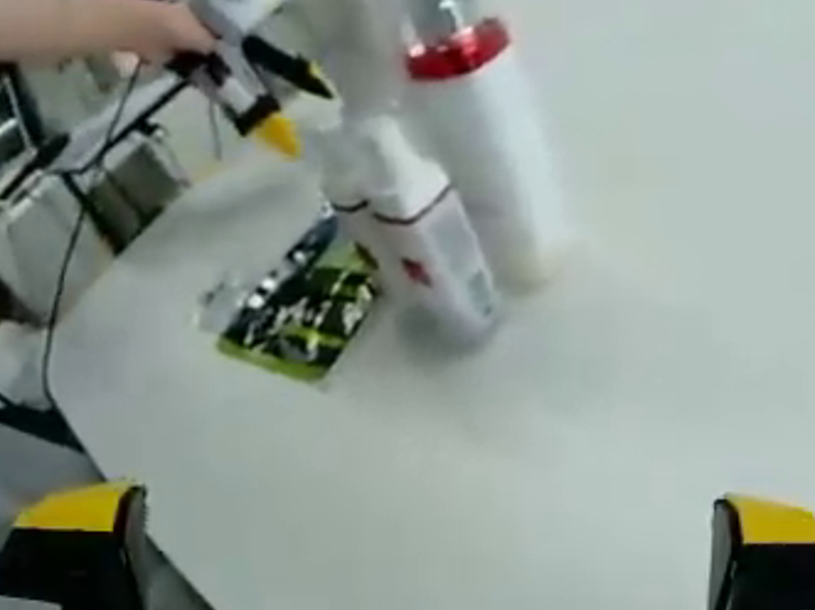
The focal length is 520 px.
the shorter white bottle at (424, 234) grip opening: 4.2 centimeters
